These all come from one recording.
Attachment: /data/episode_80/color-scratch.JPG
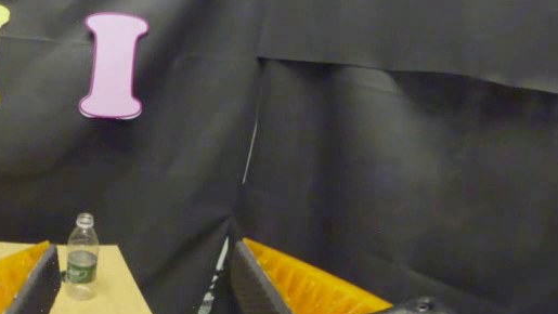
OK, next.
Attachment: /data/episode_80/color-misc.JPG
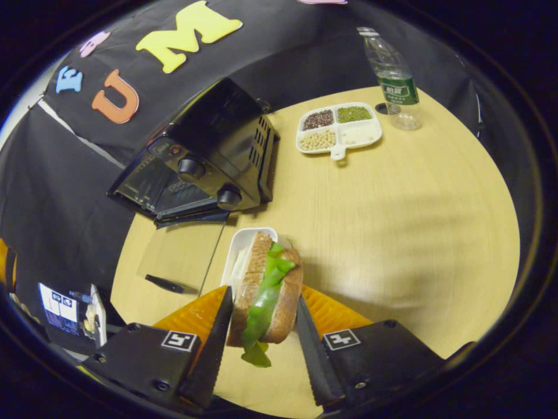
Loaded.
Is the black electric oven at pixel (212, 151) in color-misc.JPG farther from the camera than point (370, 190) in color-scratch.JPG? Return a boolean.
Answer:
false
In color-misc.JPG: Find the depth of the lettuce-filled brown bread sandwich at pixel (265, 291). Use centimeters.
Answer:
11.4
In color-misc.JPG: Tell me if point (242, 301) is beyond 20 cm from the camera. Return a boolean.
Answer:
false
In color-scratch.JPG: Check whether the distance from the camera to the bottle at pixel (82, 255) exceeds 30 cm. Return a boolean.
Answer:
true
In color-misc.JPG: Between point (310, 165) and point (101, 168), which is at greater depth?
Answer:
point (101, 168)
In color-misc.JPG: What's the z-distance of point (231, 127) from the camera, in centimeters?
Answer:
24.8
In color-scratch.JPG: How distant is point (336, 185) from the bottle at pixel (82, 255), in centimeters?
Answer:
54.9
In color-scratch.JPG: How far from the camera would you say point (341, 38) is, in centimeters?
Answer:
76.7
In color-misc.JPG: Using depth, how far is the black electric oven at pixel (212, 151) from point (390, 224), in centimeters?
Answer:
23.4
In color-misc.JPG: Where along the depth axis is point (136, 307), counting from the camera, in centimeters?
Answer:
36.6
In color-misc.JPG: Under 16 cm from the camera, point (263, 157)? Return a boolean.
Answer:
false
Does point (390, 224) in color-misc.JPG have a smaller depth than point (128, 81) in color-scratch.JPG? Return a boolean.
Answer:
true
